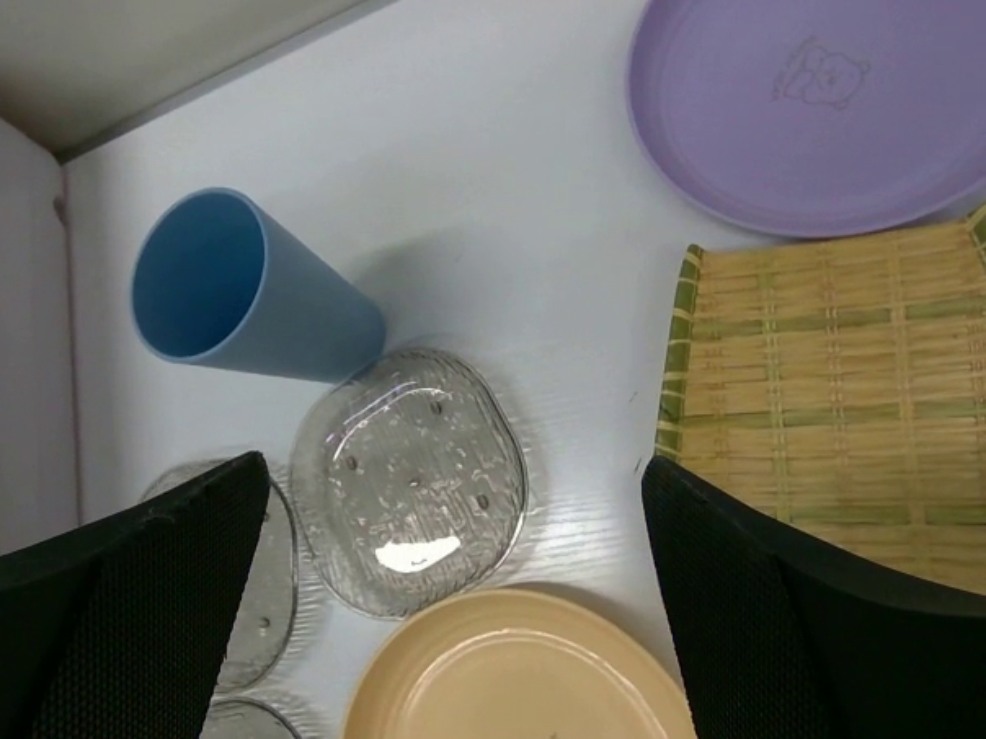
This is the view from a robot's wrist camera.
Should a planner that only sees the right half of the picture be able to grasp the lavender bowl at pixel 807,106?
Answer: Yes
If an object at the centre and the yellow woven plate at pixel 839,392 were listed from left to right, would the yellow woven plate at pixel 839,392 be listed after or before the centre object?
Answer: After
